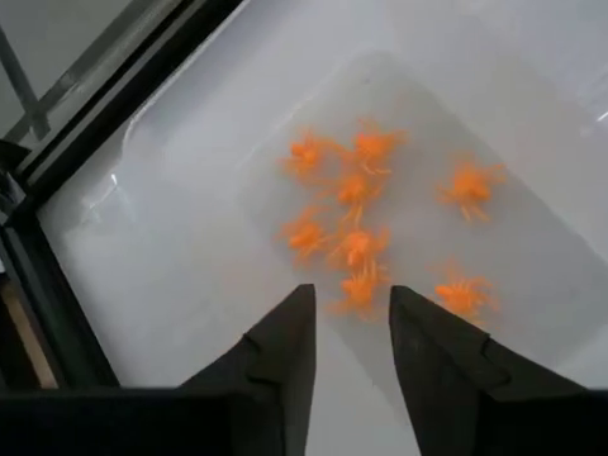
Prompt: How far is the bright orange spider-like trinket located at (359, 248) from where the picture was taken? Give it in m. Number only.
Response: 0.193

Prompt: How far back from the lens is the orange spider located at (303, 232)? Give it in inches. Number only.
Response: 8.0

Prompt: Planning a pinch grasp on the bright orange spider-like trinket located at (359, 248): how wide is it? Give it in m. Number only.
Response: 0.023

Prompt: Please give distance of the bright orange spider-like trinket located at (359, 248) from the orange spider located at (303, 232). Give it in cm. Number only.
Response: 3.0

